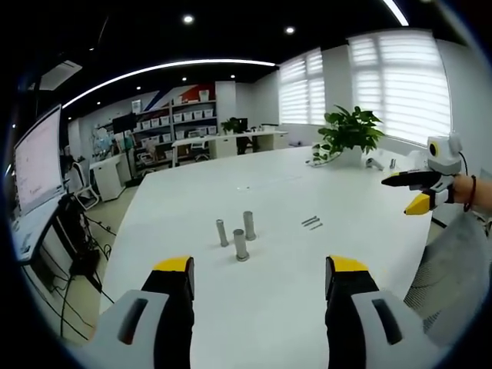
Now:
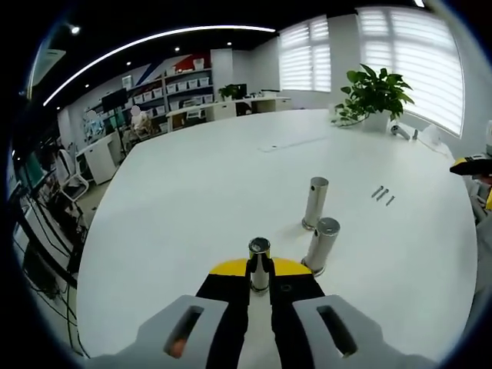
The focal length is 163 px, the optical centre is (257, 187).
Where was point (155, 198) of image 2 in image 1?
[166, 218]
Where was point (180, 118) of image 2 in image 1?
[185, 147]
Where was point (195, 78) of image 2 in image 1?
[200, 109]
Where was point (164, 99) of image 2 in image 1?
[171, 127]
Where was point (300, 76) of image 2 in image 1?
[298, 110]
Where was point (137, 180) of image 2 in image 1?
[152, 205]
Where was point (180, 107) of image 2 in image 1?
[185, 136]
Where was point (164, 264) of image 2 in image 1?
[170, 250]
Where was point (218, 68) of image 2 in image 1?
[222, 100]
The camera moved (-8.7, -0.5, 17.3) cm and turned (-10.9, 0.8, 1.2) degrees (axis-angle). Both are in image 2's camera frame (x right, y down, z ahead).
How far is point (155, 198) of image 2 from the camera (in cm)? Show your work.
In image 1: (166, 218)
Lens distortion: too large to triangulate
Depth ≈ 26.0 cm
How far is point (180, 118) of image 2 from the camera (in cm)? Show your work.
In image 1: (185, 147)
Lens distortion: too large to triangulate
Depth ≈ 396.9 cm
